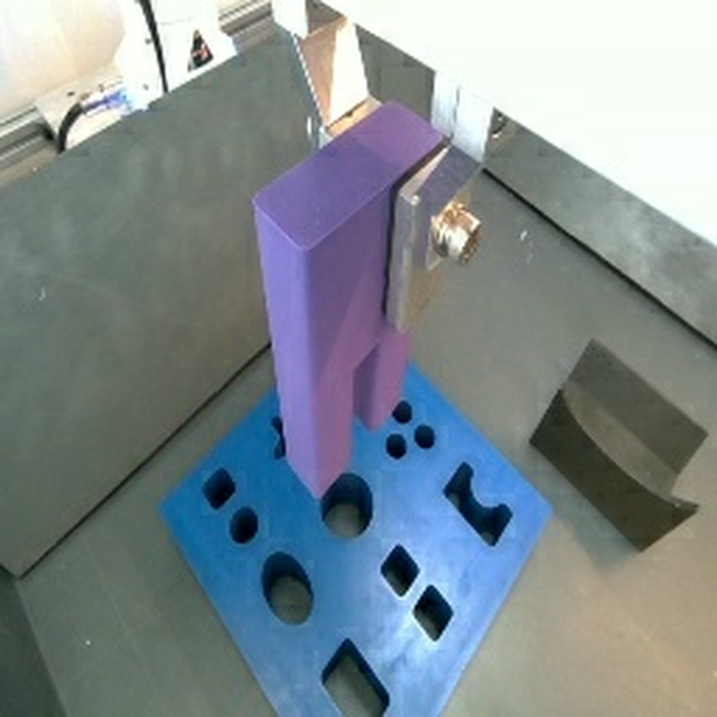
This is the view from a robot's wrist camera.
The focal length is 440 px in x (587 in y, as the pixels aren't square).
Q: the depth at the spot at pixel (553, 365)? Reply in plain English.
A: Maybe 48.0cm.
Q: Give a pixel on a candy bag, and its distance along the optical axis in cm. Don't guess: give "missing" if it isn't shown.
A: missing
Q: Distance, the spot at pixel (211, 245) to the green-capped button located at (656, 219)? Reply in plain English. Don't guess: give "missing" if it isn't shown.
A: missing
